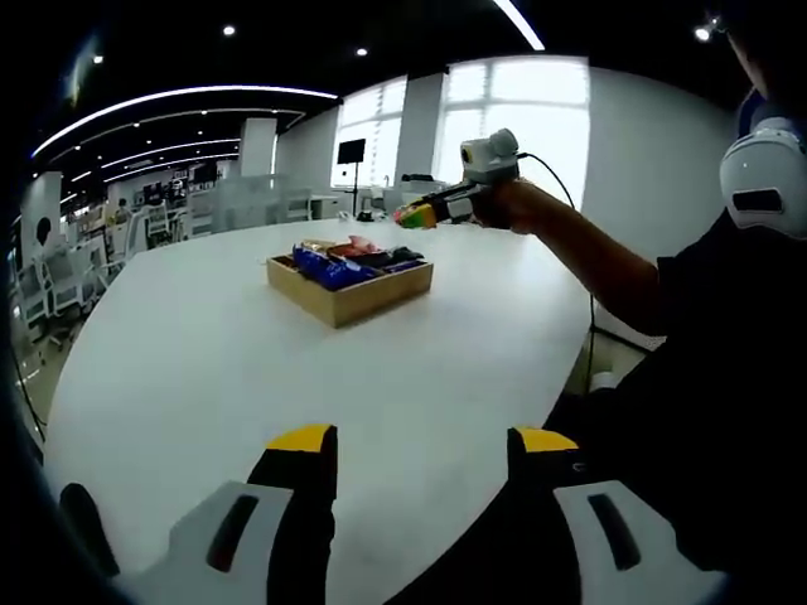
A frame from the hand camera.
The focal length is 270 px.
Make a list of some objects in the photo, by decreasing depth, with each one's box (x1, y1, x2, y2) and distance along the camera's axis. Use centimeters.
1. black monitor: [338, 139, 366, 164], 318.4 cm
2. white office chair: [277, 189, 311, 223], 285.6 cm
3. wooden box: [266, 256, 434, 328], 29.8 cm
4. blue snack bag: [293, 246, 376, 291], 28.9 cm

